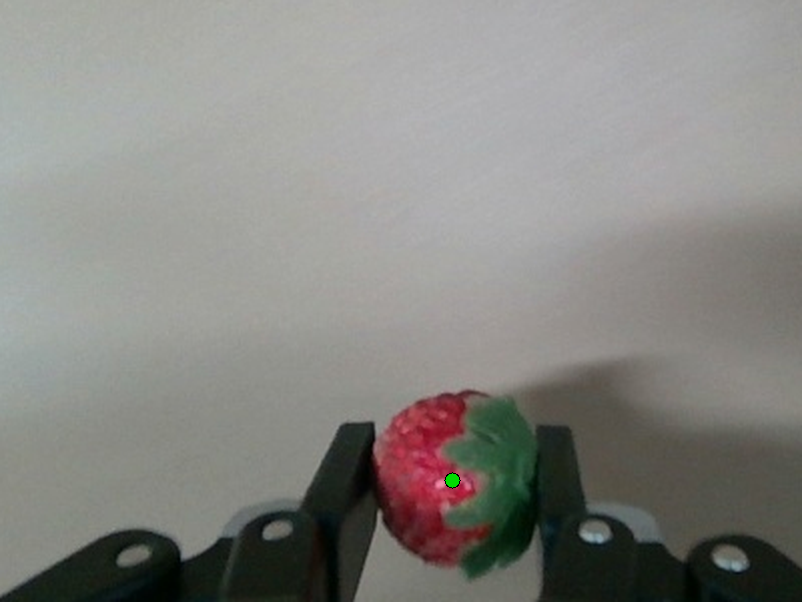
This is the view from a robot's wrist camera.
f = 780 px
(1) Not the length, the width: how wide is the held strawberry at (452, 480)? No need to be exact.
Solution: 3 cm
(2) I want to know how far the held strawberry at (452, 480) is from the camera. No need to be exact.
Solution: 12 cm
